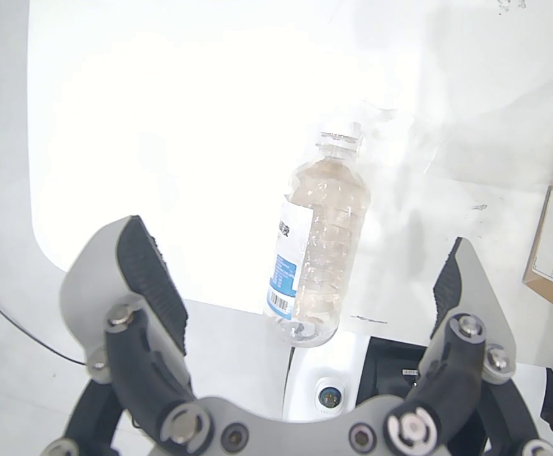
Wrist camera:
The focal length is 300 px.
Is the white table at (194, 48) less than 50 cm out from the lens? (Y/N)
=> Y.
